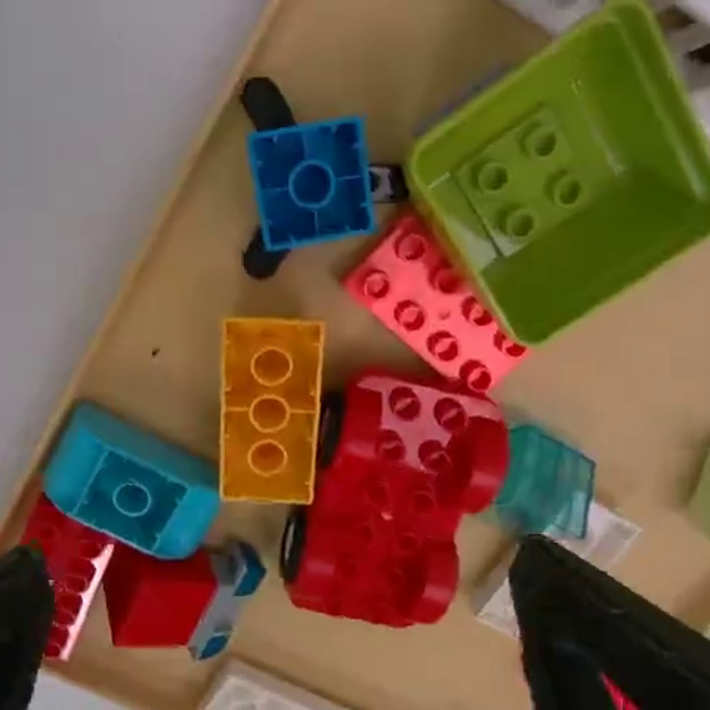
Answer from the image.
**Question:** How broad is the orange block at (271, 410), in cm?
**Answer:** Approximately 3.3 centimeters.

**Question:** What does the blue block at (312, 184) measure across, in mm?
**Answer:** Approximately 34 millimeters.

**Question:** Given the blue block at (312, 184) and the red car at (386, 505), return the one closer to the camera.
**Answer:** The blue block.

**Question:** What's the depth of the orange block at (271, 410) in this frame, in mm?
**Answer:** Approximately 195 millimeters.

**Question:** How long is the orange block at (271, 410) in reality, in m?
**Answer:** Approximately 0.064 meters.

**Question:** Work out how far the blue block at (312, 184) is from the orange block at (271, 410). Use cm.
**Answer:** Approximately 7.4 centimeters.

